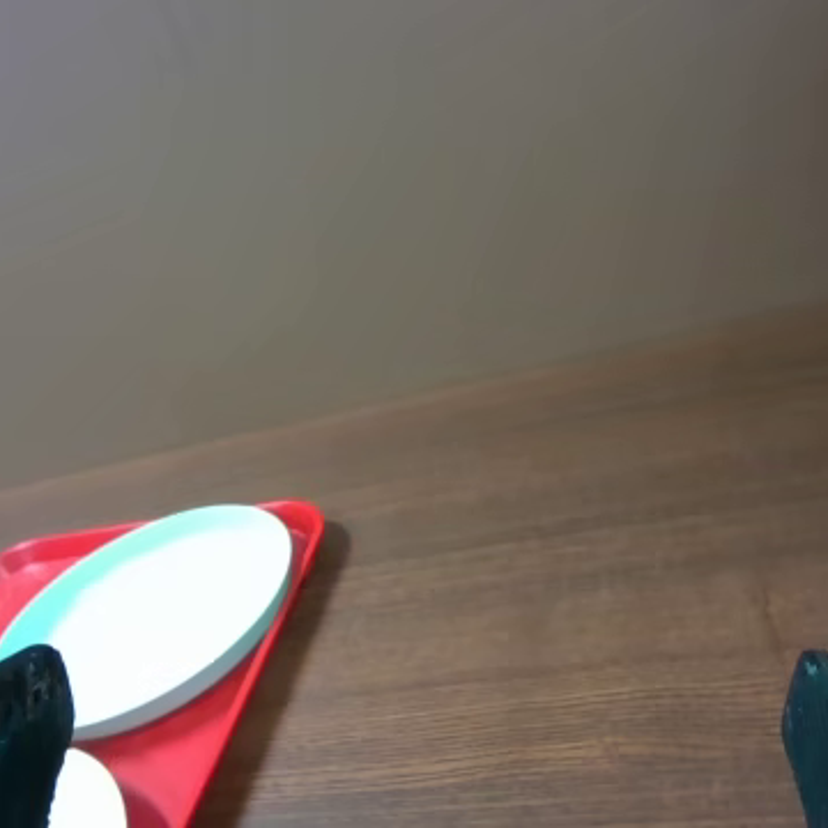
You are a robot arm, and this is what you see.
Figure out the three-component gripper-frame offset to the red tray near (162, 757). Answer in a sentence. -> Measured from the fingertips in the gripper frame, the red tray lies 126 millimeters to the left, 221 millimeters down and 176 millimeters forward.
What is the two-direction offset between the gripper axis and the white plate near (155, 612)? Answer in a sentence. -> To line the gripper up with the white plate near (155, 612) in its own frame, it should move 168 millimeters to the left and 229 millimeters down.
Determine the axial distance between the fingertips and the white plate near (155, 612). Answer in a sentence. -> In the pointing direction, the distance still to close between the jaws and the white plate near (155, 612) is 289 millimeters.
